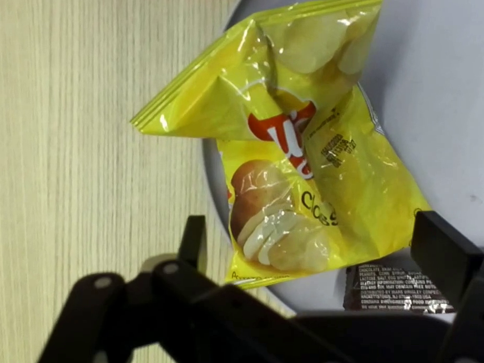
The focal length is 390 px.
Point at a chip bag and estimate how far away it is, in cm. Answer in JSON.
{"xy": [268, 96], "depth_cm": 16.9}
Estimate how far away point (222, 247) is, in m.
0.260
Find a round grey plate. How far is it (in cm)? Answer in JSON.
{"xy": [466, 80], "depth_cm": 21.7}
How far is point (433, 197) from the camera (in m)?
0.229
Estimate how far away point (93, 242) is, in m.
0.287
